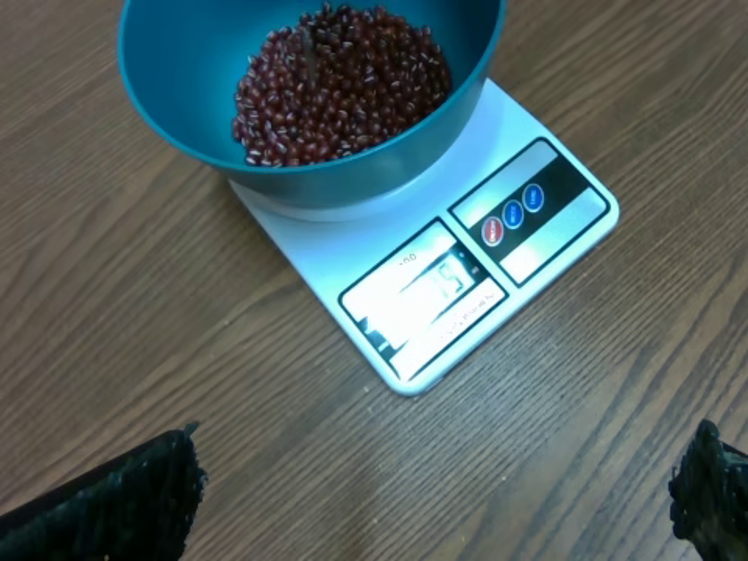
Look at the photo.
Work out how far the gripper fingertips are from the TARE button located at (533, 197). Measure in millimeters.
193 mm
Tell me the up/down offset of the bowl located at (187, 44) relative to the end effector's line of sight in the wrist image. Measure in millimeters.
68 mm up
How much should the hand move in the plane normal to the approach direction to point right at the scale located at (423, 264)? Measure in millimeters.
12 mm left, 33 mm down
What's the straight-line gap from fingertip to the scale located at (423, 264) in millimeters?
167 mm
